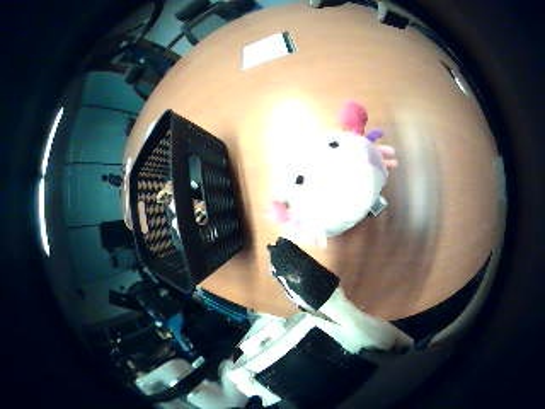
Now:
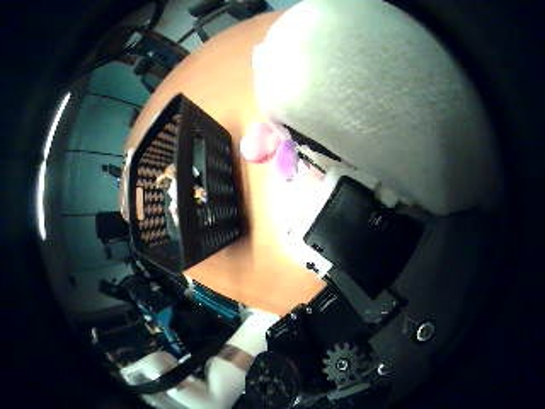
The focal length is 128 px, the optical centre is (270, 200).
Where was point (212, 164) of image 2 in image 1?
[209, 178]
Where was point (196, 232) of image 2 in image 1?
[200, 252]
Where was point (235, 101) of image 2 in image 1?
[229, 109]
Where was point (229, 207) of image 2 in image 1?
[230, 219]
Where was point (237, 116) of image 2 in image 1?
[232, 126]
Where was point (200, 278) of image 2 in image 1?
[207, 288]
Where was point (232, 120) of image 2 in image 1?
[227, 130]
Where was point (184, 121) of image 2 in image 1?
[176, 139]
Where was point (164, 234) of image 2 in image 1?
[169, 245]
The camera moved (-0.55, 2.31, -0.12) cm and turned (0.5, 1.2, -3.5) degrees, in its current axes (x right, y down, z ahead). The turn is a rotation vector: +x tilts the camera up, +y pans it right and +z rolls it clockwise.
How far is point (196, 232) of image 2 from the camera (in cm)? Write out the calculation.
Match in image 1: (200, 252)
Lens distortion: too large to triangulate
Estimated depth: about 14.6 cm
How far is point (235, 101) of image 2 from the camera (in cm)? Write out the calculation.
Match in image 1: (229, 109)
Lens distortion: too large to triangulate
Estimated depth: about 26.4 cm
